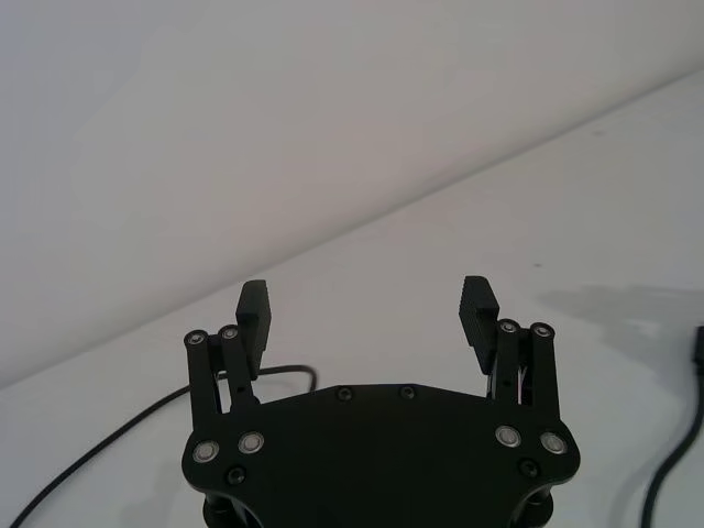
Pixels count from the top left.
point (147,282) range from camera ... 41.7 cm
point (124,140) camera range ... 36.9 cm
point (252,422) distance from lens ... 10.9 cm
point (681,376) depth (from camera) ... 27.8 cm
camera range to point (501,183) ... 55.1 cm
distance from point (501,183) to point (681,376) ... 32.6 cm
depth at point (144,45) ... 35.6 cm
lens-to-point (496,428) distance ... 10.6 cm
